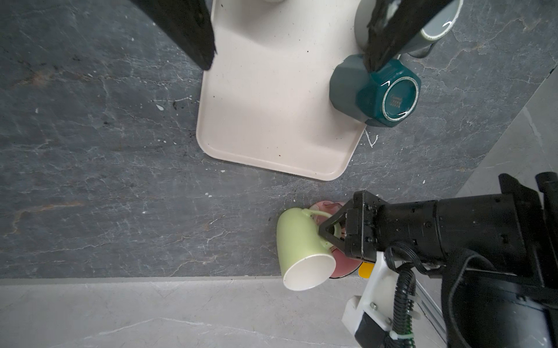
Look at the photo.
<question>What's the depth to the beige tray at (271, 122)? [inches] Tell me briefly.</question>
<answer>About 12.5 inches from the camera.</answer>
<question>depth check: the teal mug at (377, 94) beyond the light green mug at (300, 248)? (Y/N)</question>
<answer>N</answer>
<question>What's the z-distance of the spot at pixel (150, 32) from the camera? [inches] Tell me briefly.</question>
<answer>About 9.2 inches.</answer>
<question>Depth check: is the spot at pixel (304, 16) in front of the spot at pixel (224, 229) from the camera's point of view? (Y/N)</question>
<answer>Y</answer>
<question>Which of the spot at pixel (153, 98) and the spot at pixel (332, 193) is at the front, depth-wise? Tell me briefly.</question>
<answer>The spot at pixel (153, 98) is closer to the camera.</answer>
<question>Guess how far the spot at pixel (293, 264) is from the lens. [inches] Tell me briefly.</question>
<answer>10.5 inches.</answer>
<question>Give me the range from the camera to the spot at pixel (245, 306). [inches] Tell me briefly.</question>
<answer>The spot at pixel (245, 306) sits about 18.1 inches away.</answer>
